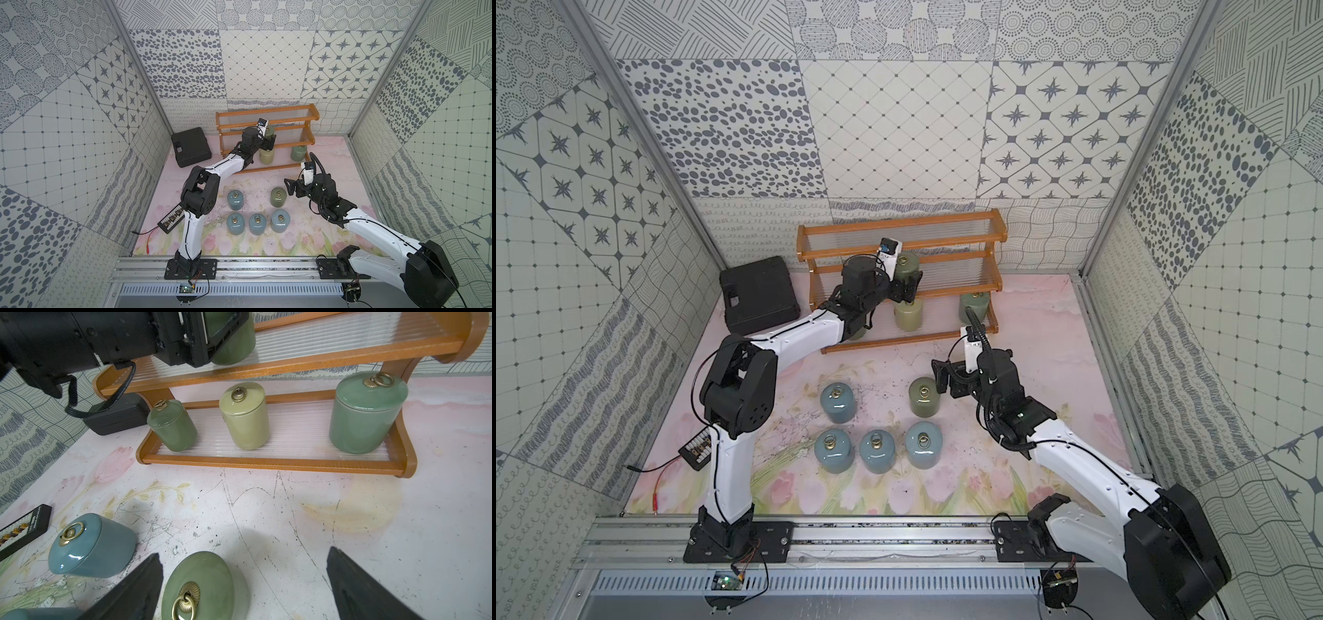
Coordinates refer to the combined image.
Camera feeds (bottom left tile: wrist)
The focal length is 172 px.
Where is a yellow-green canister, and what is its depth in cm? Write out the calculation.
Pixel: (244, 418)
Edge pixels: (223, 419), (268, 413)
Apparent size = sqrt((268 - 223)^2 + (419 - 413)^2) = 45 px
True size: about 7.6 cm
Depth = focal length * true size / apparent size = 172 * 7.6 / 45 = 29.0 cm
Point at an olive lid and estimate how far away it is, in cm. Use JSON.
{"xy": [198, 587], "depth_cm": 16.1}
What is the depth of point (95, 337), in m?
0.148
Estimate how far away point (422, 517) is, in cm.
22.0
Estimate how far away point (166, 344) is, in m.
0.164
